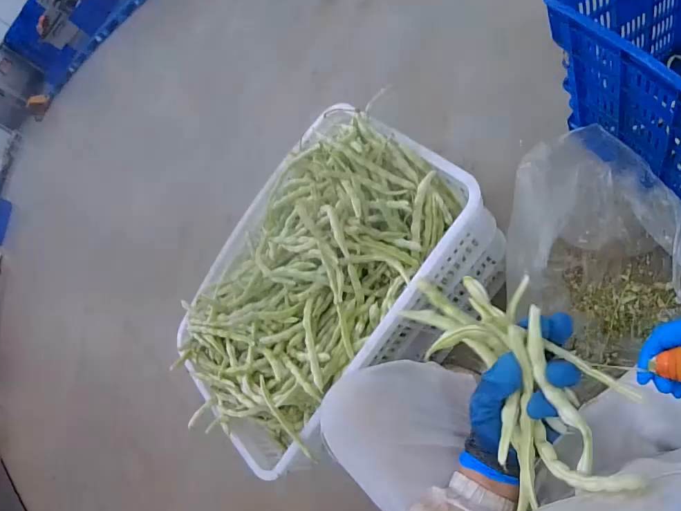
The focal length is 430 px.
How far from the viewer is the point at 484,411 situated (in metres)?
0.33

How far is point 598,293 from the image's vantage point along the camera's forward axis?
71.8 cm

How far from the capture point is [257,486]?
3.587 ft

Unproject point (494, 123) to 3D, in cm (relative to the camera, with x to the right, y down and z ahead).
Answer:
(40.9, -38.1, 110.8)

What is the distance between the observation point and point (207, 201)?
1.75 meters

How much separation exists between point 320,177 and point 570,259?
527 millimetres

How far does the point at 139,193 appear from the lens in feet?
6.01

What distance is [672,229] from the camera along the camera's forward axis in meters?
0.58

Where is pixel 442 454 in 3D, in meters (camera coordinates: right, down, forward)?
(0.097, 0.205, 0.398)

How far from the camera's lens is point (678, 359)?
0.813ft

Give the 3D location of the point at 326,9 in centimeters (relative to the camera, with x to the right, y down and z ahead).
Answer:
(-14.6, -103.5, 161.6)

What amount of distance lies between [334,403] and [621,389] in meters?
0.31

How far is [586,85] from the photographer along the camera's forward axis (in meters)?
0.71

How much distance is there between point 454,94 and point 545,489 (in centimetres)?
115.4

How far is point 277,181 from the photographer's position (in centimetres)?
83.6
